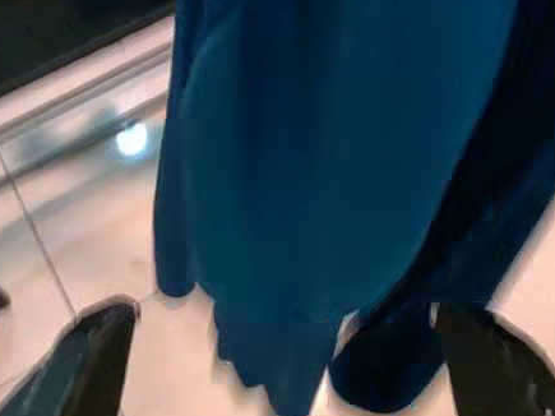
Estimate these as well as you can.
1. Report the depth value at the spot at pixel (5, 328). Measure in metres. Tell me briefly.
Maybe 0.804 m.
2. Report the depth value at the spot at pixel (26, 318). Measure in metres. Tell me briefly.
Looks like 0.812 m.
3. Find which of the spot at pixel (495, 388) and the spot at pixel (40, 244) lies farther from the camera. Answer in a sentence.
The spot at pixel (40, 244) sits farther back.
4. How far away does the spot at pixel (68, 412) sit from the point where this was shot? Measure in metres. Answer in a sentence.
The spot at pixel (68, 412) sits about 0.070 m away.
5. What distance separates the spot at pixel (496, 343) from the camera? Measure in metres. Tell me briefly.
0.089 m or so.
